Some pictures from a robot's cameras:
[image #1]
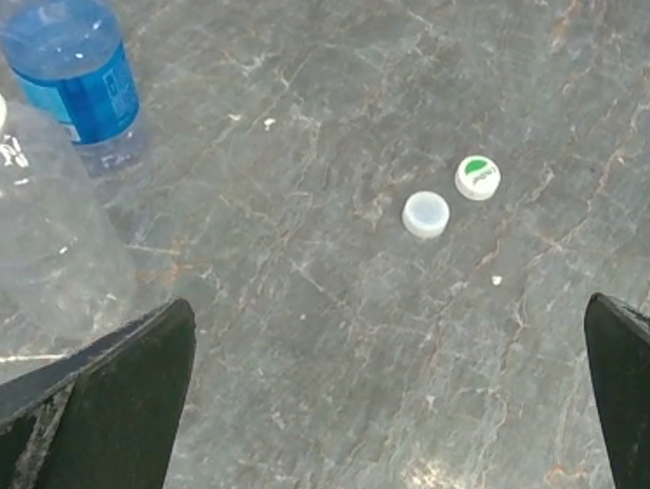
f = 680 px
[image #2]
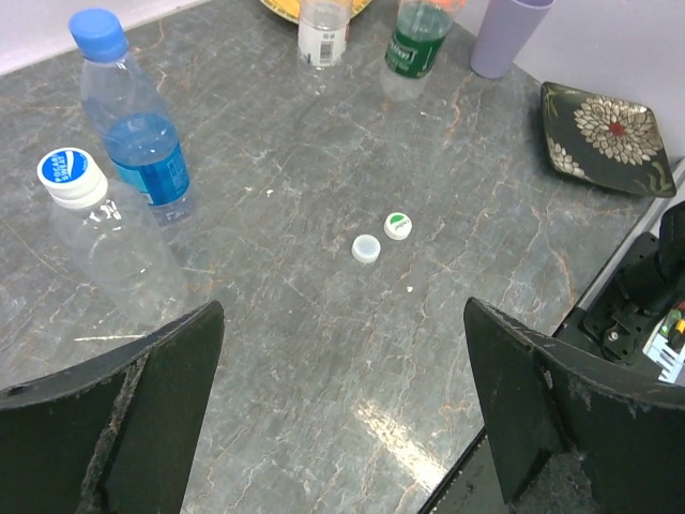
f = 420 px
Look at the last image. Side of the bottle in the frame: left.
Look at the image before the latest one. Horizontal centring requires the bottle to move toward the right.
